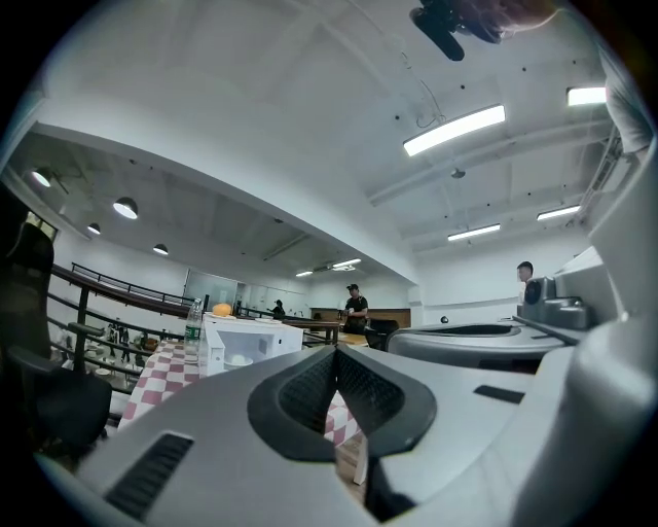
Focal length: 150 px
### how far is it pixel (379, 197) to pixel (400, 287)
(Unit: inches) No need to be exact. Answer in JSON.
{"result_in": 131}

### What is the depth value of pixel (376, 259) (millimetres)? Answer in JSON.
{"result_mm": 2920}

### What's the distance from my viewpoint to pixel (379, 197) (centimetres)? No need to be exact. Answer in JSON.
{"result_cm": 299}

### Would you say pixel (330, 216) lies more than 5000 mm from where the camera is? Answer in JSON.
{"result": false}

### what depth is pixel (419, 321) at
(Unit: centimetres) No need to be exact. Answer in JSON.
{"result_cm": 432}

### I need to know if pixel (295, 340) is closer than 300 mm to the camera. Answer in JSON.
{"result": false}

